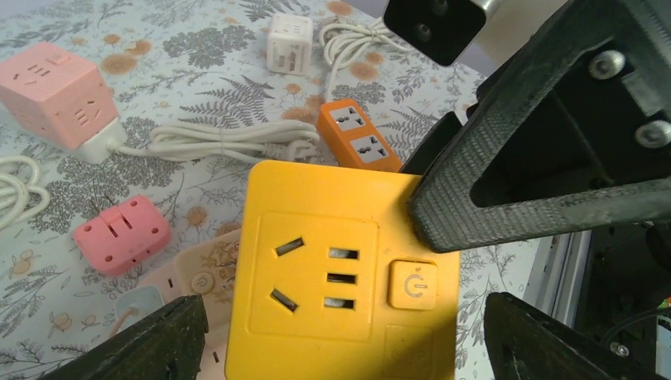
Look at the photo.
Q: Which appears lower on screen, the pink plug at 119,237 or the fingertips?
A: the fingertips
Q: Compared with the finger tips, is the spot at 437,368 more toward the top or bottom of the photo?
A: bottom
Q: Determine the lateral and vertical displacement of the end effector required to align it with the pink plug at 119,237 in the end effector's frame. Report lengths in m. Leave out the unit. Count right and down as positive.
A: [-0.190, 0.089]
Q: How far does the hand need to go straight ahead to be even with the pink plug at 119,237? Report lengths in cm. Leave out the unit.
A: 17.2
